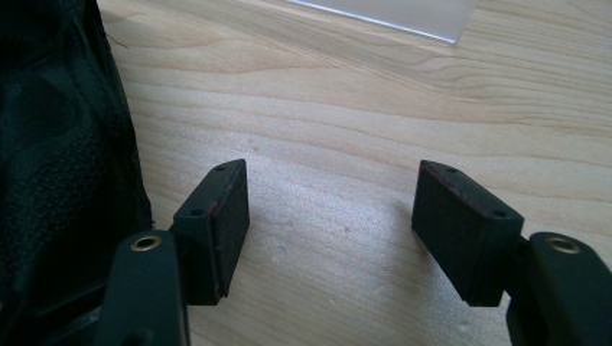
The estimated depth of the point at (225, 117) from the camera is 14.0 cm.
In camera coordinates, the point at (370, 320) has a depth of 10.1 cm.
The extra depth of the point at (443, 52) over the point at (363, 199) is 3.8 cm.
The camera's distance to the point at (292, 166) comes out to 12.8 cm.
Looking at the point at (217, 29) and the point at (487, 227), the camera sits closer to the point at (487, 227).
